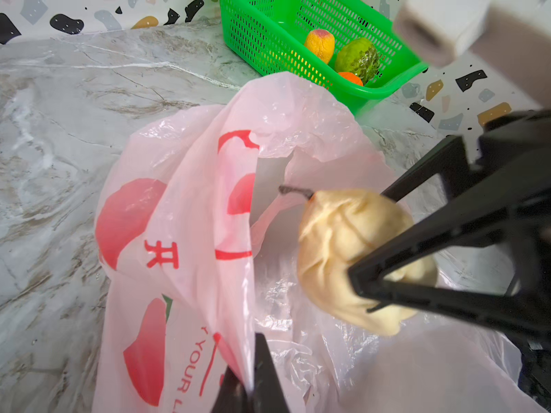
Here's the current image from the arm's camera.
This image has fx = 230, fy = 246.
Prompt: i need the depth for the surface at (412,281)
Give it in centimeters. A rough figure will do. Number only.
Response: 11

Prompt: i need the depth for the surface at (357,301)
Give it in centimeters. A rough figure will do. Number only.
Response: 12

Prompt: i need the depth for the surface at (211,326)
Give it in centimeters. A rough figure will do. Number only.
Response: 8

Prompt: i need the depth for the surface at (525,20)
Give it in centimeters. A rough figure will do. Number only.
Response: 9

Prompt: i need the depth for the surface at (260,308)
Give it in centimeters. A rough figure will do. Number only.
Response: 24

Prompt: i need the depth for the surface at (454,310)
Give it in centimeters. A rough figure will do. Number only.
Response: 10

